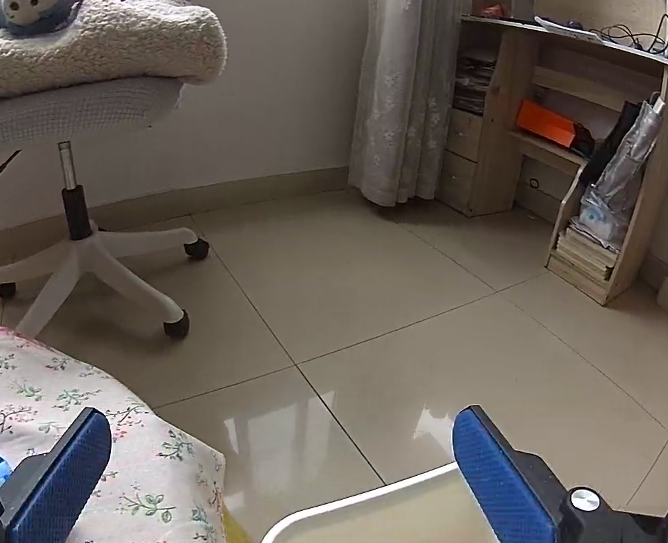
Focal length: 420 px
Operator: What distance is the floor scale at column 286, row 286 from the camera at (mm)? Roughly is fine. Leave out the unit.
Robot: not visible
Operator: Point to the white bin, then give the depth in mm.
Robot: column 285, row 539, 252 mm
